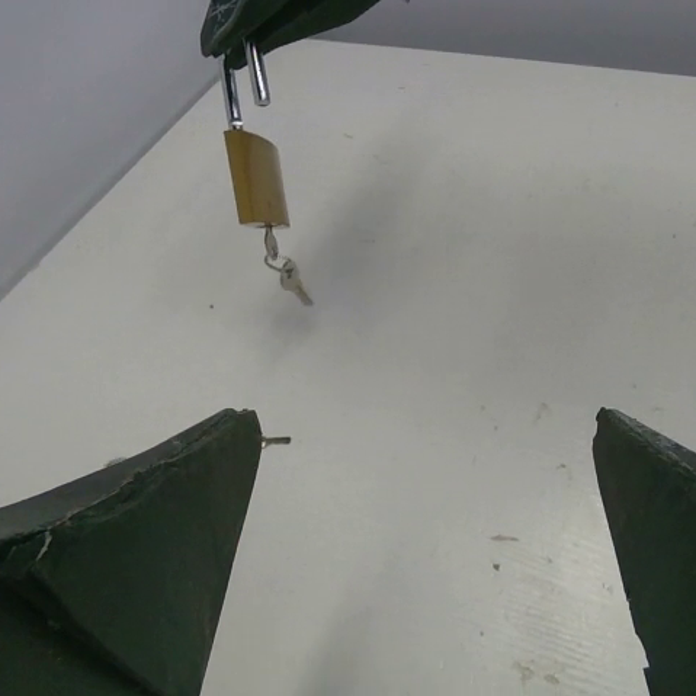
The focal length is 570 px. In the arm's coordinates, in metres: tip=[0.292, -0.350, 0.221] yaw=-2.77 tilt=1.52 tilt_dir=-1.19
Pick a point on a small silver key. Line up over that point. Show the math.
Small silver key: at (292, 286)
Where the gripper would land: (471, 605)
Error right in the picture ≈ -0.111 m
Error up in the picture ≈ 0.190 m
Picture right, in the arm's axes = (cos(yaw), sin(yaw)) = (cos(-2.77), sin(-2.77)) = (-0.932, -0.363)
Picture up, in the arm's axes = (-sin(yaw), cos(yaw)) = (0.363, -0.932)
Move = error right × picture right + error up × picture up = -0.111 × (-0.932, -0.363) + 0.190 × (0.363, -0.932) = (0.172, -0.137) m
New position = tip + move = (0.292, -0.350) + (0.172, -0.137) = (0.464, -0.487) m
Distance to move = √(0.172² + (-0.137)²) = 0.220 m
Lined up to begin with (within 0.02 m)? 0.220 ≥ 0.02, so no
